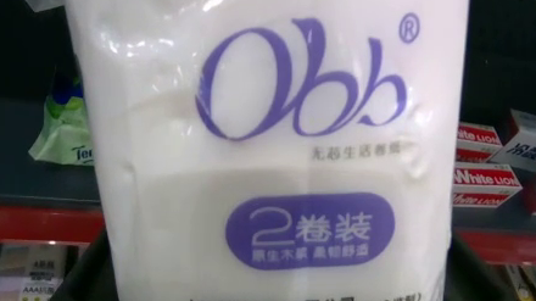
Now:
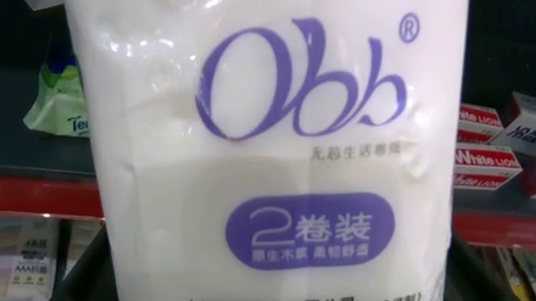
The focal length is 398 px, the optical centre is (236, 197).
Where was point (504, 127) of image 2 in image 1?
[503, 145]
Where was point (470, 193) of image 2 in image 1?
[471, 211]
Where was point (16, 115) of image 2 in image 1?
[21, 146]
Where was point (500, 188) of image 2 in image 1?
[500, 206]
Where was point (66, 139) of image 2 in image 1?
[71, 168]
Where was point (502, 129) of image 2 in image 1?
[501, 147]
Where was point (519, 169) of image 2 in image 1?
[519, 187]
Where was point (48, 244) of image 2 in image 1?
[55, 265]
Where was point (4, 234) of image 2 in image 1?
[12, 256]
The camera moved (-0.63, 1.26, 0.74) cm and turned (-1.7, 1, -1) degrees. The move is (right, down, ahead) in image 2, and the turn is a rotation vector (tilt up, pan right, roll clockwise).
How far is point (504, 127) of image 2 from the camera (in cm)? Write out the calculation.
In image 1: (503, 145)
Lens distortion: small
Corrected for the turn = (503, 145) rotated by (1.7, -1, 1) degrees = (495, 138)
Disparity in y = 138 - 127 = 11 px
Pixels from centre = 138 - 197 = -59 px
Depth = (focal length · move down - pixels from centre · move ahead) / disparity = (398 · 1.26 - (-59) · 0.74) / 11 = (501.48 - (-43.66)) / 11 = 545.14 / 11 = 49.6 cm
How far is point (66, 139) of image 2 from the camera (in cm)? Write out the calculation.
In image 1: (71, 168)
Lens distortion: small
Corrected for the turn = (71, 168) rotated by (1.7, -1, 1) degrees = (63, 153)
Disparity in y = 153 - 139 = 14 px
Pixels from centre = 153 - 197 = -44 px
Depth = (focal length · move down - pixels from centre · move ahead) / disparity = (398 · 1.26 - (-44) · 0.74) / 14 = (501.48 - (-32.56)) / 14 = 534.04 / 14 = 38.1 cm
